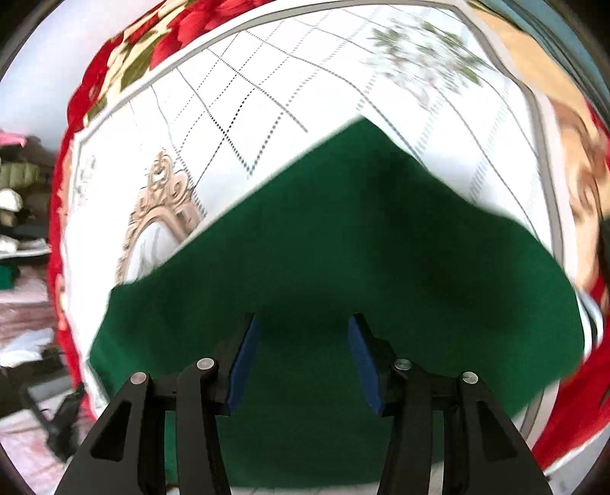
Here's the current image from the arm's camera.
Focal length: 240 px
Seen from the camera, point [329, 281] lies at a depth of 13.9cm.
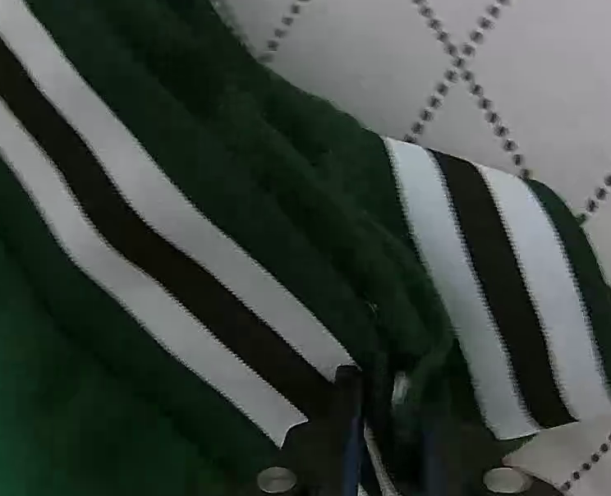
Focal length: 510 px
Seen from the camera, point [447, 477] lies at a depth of 7.7cm.
